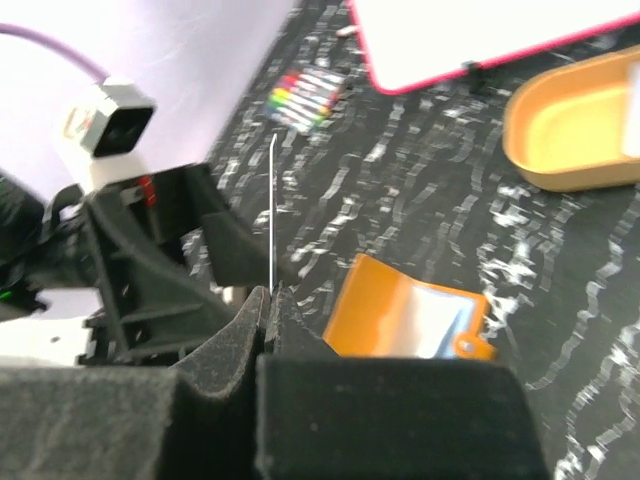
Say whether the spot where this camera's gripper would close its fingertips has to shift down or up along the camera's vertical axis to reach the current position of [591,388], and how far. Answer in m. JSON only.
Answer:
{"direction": "down", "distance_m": 0.089}

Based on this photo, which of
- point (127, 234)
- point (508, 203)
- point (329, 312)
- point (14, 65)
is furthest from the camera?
point (14, 65)

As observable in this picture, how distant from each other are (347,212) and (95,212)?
345 mm

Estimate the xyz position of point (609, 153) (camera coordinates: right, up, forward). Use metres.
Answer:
(0.242, 0.073, 0.377)

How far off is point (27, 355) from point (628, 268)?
1.924ft

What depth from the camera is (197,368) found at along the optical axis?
0.075 meters

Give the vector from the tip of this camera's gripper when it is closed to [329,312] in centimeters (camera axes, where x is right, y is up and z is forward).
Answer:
(2.7, -6.4, 34.9)

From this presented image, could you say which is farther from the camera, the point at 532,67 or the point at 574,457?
the point at 532,67

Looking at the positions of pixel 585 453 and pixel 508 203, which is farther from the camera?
pixel 508 203

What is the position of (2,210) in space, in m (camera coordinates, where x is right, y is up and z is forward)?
(-0.203, 0.019, 0.263)

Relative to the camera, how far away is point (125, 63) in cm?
71.3

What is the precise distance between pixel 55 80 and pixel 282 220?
0.431 metres

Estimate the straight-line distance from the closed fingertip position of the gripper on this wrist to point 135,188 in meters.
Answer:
0.182

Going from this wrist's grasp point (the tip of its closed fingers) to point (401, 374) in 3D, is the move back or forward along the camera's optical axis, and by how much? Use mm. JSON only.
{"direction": "back", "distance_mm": 115}

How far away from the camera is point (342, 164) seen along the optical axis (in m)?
0.579

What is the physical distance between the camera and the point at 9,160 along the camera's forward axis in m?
0.655

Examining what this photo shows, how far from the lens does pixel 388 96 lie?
57.3 cm

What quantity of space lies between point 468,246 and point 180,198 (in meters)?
0.272

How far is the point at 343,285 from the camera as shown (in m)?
0.500

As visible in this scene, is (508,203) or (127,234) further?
(508,203)

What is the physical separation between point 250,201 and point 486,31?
388 mm

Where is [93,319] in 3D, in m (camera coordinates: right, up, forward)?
(-0.280, -0.098, 0.516)

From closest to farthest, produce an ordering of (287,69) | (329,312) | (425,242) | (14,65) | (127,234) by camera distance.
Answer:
(127,234) < (425,242) < (329,312) < (14,65) < (287,69)

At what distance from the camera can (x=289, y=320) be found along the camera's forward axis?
10.6 centimetres

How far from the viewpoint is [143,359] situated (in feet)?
0.830

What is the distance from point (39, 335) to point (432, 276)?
446 mm

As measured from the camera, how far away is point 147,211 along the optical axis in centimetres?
29.3
